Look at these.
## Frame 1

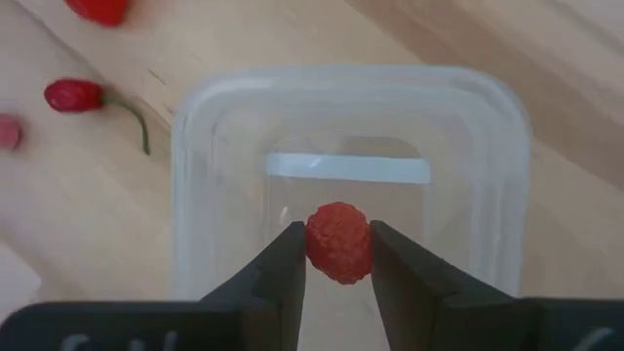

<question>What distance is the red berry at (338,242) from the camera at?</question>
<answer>9.9cm</answer>
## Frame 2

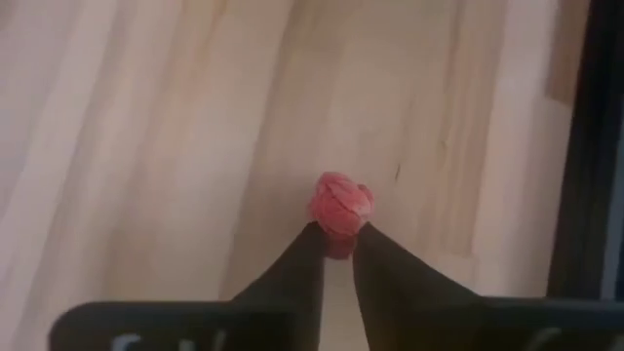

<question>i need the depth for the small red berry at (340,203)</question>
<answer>10.1cm</answer>
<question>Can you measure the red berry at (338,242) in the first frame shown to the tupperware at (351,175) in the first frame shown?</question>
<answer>6.8cm</answer>
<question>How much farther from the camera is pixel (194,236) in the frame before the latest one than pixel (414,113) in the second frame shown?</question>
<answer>5.3cm</answer>
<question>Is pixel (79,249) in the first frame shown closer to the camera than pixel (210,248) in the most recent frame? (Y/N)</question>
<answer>N</answer>
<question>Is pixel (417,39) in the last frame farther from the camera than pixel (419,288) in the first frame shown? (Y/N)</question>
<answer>Y</answer>
